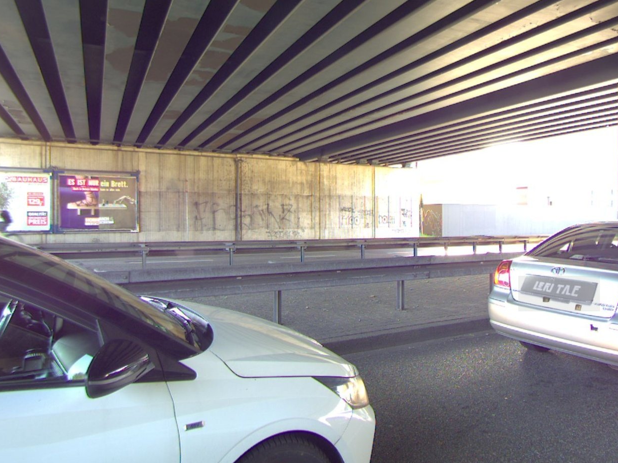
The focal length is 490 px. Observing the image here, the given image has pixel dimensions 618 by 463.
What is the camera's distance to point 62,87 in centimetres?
1445

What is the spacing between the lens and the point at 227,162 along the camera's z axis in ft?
88.8

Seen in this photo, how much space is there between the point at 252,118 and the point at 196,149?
8038 mm

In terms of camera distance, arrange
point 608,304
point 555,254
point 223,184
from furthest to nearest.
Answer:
point 223,184
point 555,254
point 608,304

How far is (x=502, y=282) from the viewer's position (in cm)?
506

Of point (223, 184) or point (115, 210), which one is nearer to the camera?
point (115, 210)

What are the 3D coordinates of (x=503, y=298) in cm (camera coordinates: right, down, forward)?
(190, 63, 493)

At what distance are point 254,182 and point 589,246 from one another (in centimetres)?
2425

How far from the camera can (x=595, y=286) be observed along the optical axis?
426cm

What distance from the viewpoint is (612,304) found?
4105 mm

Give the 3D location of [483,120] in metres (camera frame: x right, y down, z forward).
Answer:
(7.38, -4.56, 21.01)

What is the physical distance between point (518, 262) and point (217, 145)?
2572 centimetres

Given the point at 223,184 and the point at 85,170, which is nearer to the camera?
the point at 85,170

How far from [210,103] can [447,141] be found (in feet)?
50.3

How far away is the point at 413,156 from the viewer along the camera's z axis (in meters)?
33.6

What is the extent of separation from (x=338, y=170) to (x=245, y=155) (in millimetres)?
6474

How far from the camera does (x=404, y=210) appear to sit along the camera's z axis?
112ft

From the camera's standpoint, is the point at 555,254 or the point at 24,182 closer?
the point at 555,254

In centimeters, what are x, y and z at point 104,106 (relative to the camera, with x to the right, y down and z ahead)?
(-726, -424, 1714)

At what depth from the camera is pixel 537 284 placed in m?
4.64

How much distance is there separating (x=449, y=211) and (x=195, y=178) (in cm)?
2014

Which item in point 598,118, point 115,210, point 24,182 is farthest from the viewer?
point 115,210

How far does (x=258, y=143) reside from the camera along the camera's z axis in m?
27.6
